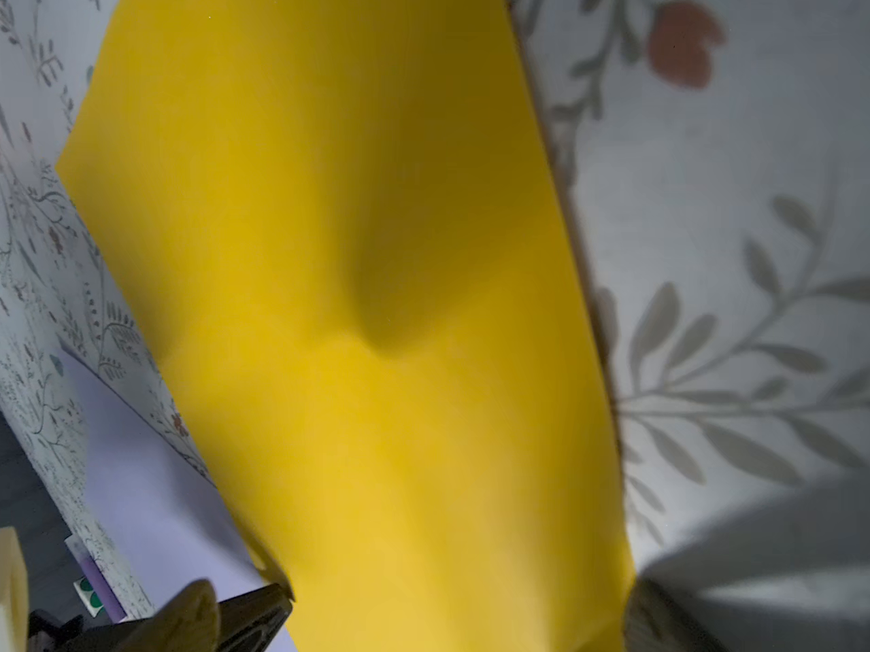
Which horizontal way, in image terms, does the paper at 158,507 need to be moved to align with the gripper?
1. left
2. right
2. right
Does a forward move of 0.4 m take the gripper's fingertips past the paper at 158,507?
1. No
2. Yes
2. Yes
